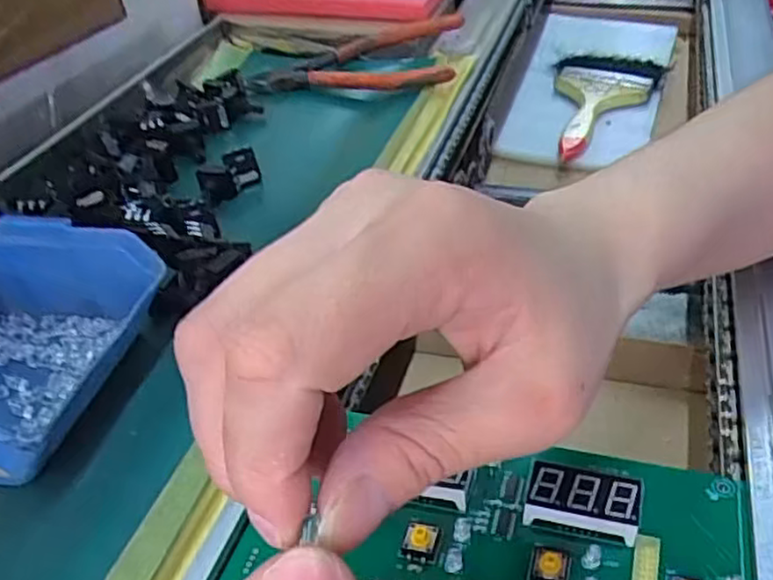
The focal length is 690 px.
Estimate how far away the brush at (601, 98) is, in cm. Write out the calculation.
Edges: (554, 75), (664, 75)
True size parallel to the image plane ≈ 10.6 cm
Apparent size = 664 - 554 = 110 px
Distance = focal length × true size / apparent size = 690 × 10.6 / 110 = 66.5 cm
